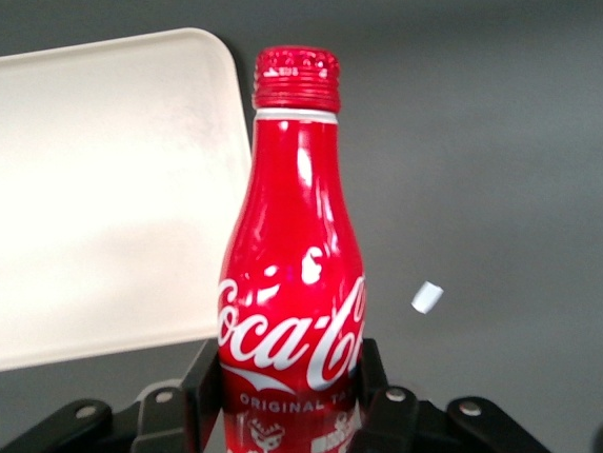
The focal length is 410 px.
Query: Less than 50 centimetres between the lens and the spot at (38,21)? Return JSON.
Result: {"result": true}
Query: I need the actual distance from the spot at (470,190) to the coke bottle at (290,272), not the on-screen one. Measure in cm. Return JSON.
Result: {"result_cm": 30.6}
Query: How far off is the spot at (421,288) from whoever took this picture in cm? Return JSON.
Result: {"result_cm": 38.7}
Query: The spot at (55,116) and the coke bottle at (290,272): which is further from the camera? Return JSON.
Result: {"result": "spot at (55,116)"}
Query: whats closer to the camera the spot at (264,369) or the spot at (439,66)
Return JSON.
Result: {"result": "spot at (264,369)"}
